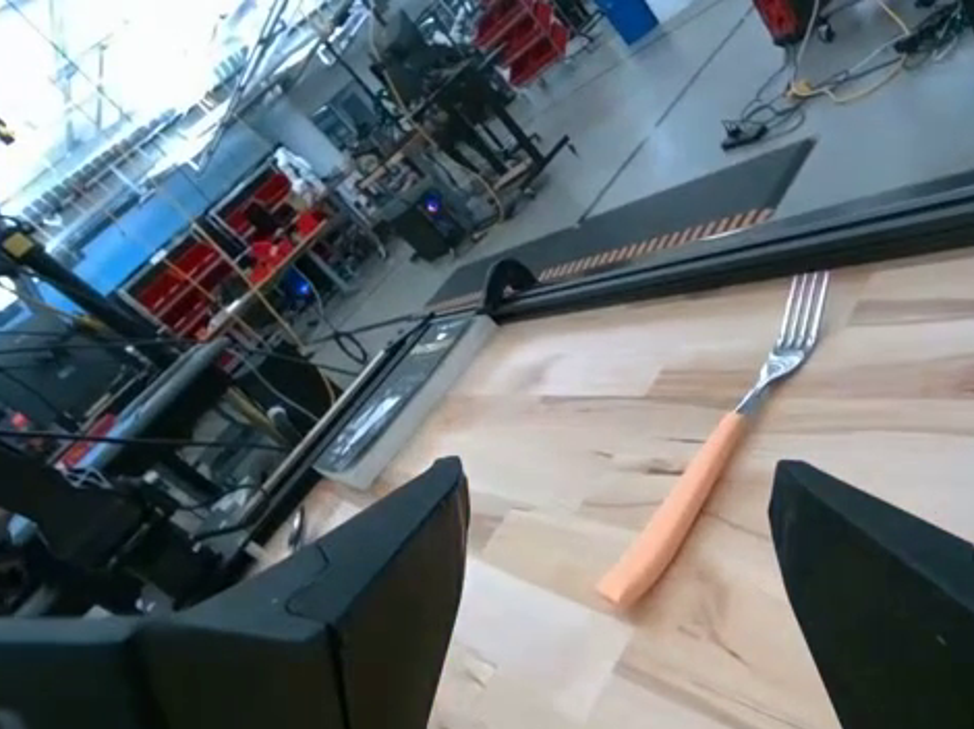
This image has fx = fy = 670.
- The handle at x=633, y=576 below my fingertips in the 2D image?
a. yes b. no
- a.
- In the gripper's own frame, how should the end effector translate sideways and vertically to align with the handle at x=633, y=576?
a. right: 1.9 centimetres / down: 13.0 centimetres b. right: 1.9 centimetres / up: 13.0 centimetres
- a.
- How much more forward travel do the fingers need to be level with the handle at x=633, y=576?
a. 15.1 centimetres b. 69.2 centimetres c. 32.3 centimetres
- a.
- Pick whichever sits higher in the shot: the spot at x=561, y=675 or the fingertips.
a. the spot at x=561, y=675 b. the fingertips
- b.
